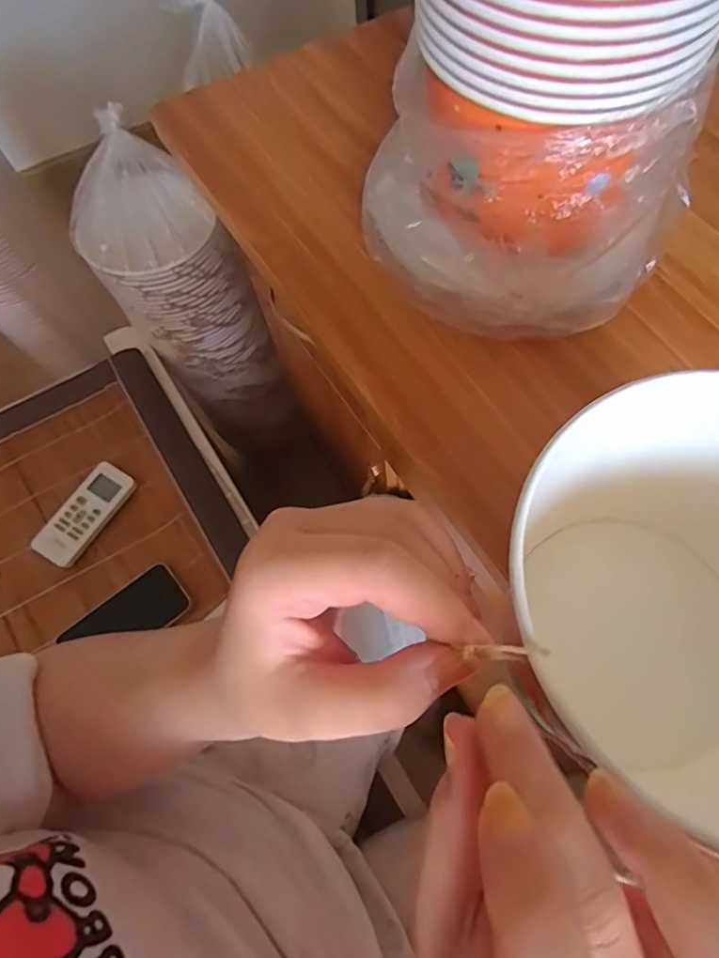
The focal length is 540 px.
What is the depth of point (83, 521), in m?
0.661
